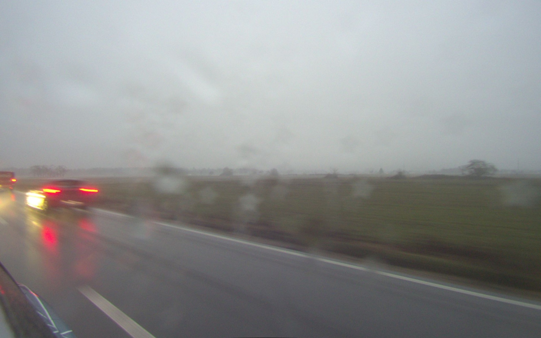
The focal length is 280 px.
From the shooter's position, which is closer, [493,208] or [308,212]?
[308,212]

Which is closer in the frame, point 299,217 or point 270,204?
point 299,217

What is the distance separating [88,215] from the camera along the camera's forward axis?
967 centimetres

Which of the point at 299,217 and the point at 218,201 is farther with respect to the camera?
the point at 218,201

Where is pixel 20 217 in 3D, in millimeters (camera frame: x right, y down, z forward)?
(-9112, 1763, 10425)

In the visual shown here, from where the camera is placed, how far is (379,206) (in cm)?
2228

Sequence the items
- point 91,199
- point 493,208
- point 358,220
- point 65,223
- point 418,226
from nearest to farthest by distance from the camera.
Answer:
point 65,223 < point 91,199 < point 418,226 < point 358,220 < point 493,208

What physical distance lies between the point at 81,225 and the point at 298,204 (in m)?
16.7

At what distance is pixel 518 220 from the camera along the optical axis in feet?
47.7

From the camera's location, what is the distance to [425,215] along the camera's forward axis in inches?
658

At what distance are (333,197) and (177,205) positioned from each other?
17.3m

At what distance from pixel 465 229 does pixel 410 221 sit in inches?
96.6

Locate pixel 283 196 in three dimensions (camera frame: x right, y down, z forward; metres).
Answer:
(2.14, 3.32, 34.08)

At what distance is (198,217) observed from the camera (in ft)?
55.3

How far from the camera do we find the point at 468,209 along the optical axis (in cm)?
1943

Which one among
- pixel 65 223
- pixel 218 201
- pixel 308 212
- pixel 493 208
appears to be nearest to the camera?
pixel 65 223

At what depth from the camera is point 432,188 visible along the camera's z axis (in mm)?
47153

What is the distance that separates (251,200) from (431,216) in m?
15.4

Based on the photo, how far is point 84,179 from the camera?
32.4 feet

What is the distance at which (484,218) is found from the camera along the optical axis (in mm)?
15153

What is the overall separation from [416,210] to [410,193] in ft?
64.1

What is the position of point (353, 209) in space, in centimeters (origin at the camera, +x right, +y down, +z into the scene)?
(612, 283, 1972)

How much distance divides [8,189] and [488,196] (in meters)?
47.5
